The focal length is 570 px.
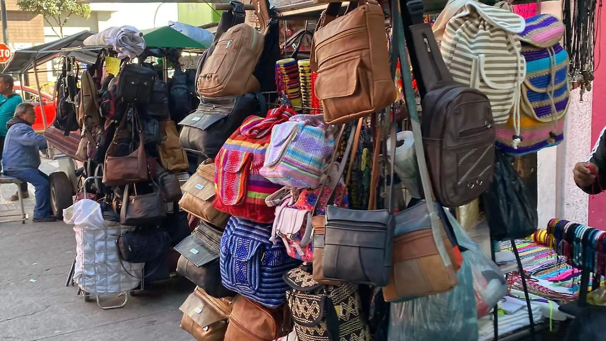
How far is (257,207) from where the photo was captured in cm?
268

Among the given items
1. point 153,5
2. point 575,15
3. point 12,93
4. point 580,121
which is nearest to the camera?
point 575,15

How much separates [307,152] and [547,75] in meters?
0.97

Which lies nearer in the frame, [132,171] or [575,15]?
[575,15]

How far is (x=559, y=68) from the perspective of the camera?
2158mm

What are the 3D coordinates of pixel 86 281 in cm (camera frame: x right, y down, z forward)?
(-195, 100, 520)

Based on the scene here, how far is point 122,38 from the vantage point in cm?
509

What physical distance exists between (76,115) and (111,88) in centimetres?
137

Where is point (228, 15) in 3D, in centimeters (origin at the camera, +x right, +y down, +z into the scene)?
(-43, -89, 327)

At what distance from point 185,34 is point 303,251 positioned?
395 cm

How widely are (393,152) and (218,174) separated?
1135 millimetres

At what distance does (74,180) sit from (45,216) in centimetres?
67

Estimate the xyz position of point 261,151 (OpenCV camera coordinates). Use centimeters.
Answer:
(-19, -9, 264)

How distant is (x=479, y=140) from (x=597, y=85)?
3442mm

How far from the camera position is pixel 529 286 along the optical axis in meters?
2.80

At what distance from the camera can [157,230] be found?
5.27 m

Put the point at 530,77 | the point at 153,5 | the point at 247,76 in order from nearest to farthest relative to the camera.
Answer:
the point at 530,77 < the point at 247,76 < the point at 153,5

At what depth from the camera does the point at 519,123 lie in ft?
6.88

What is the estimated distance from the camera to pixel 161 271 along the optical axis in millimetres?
5389

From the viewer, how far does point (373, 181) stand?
80.9 inches

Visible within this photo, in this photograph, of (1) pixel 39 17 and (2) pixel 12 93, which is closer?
(2) pixel 12 93

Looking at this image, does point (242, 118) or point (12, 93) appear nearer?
point (242, 118)

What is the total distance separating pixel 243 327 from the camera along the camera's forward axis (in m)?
2.91
